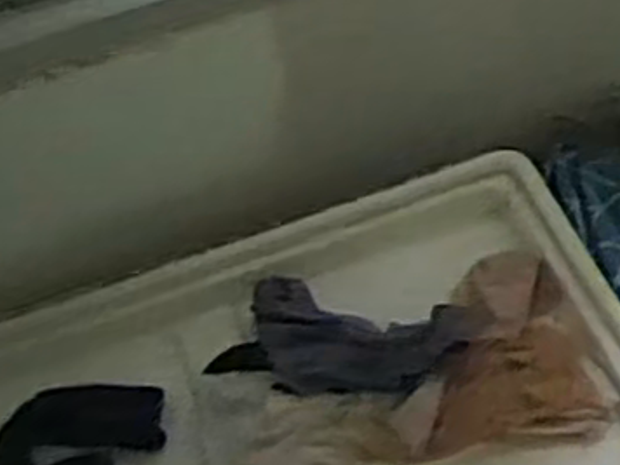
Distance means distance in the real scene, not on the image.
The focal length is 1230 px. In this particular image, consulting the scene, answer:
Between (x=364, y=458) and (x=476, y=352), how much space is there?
111 millimetres

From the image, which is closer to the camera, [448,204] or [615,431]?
[615,431]

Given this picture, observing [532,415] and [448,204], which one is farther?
[448,204]

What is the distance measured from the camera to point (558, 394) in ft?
2.87

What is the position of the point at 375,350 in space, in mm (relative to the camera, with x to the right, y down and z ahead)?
(49, 88, 915)

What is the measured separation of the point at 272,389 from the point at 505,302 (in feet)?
0.63

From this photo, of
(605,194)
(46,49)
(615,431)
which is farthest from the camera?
(605,194)

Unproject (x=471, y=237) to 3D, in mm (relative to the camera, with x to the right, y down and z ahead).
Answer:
(136, 4, 1030)

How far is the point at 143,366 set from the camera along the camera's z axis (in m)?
0.99

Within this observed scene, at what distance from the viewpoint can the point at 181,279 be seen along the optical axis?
1.03 metres

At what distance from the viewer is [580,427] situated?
0.87 metres

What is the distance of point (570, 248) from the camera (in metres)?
0.95

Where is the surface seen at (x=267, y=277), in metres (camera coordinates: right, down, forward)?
(-0.035, 0.037, 1.026)

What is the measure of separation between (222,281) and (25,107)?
0.21 m

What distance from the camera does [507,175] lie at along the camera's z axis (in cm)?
102.0

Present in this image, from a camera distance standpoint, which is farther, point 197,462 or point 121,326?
point 121,326

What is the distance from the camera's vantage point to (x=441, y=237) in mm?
1034

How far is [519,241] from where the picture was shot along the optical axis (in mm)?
972

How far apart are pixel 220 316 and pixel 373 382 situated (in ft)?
0.54

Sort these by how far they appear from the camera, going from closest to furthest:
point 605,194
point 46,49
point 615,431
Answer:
point 615,431, point 46,49, point 605,194

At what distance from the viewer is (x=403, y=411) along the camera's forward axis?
2.920 feet

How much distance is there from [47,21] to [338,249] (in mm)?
293

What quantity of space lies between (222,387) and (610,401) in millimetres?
289
